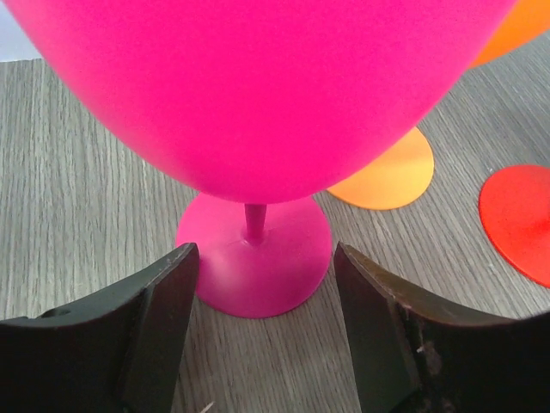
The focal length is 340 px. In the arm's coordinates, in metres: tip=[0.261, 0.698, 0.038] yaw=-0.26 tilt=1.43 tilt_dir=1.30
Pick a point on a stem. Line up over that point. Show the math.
Stem: pixel (254, 212)
Where the gripper would land: (264, 259)
Error right in the image ~ -0.006 m
Error up in the image ~ 0.006 m
Image right, in the arm's axes = (cos(yaw), sin(yaw)) = (cos(-0.26), sin(-0.26)) = (0.966, -0.257)
Image up, in the arm's axes = (-sin(yaw), cos(yaw)) = (0.257, 0.966)
Move = error right * image right + error up * image up = -0.006 * (0.966, -0.257) + 0.006 * (0.257, 0.966) = (-0.004, 0.007) m
Goal = tip + move = (0.261, 0.698) + (-0.004, 0.007) = (0.257, 0.705) m
Distance to move = sqrt((-0.004)**2 + 0.007**2) = 0.008 m
Lined up already (within 0.02 m)? 0.008 < 0.02, so yes
